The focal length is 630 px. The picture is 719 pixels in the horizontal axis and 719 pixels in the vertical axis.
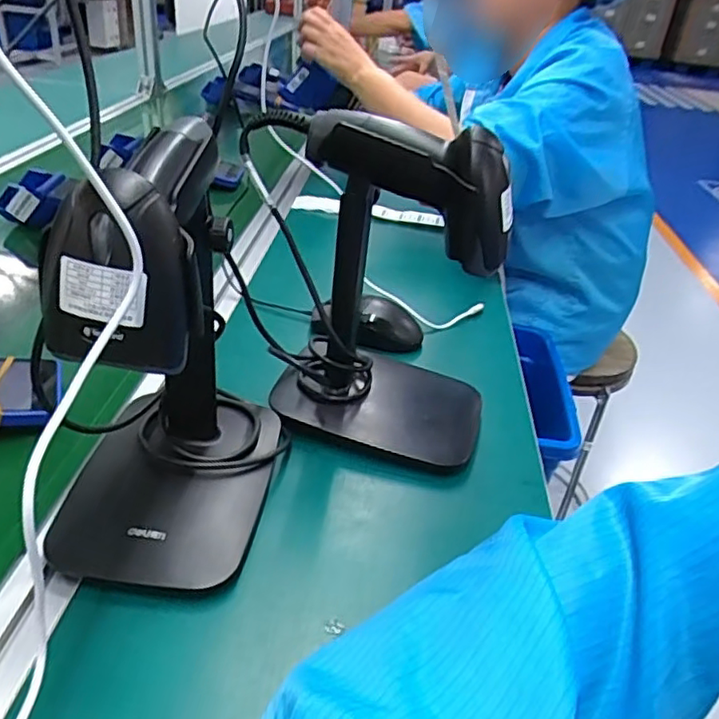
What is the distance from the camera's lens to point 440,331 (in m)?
0.671

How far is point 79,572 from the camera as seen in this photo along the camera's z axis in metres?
0.365

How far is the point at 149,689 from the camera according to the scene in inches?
12.86

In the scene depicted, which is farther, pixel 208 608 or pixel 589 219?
pixel 589 219

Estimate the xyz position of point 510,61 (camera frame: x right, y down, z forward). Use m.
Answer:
(0.283, -0.555, 1.180)

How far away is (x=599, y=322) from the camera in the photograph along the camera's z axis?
1070 millimetres

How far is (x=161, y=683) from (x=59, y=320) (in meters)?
0.195

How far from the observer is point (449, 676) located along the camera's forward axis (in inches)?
11.18

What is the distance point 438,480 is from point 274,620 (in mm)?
168

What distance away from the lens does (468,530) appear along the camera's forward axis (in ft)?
1.454

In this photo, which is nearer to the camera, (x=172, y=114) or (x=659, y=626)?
(x=659, y=626)

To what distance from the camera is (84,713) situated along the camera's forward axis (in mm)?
312

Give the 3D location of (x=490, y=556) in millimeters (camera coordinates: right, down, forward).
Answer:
(73, 109, 351)

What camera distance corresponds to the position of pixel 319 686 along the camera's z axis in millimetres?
275

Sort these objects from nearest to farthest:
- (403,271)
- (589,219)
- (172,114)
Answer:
(403,271), (589,219), (172,114)

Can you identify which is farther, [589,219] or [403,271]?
[589,219]

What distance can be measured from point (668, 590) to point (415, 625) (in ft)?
0.396

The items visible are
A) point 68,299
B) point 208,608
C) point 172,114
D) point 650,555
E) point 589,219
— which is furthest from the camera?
point 172,114

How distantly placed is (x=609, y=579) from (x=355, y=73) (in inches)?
32.47

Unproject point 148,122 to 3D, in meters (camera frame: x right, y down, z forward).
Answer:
(-0.567, -0.636, 1.698)

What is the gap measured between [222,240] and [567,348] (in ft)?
2.811

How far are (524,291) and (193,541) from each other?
0.809m

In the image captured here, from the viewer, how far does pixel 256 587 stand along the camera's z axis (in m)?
0.383
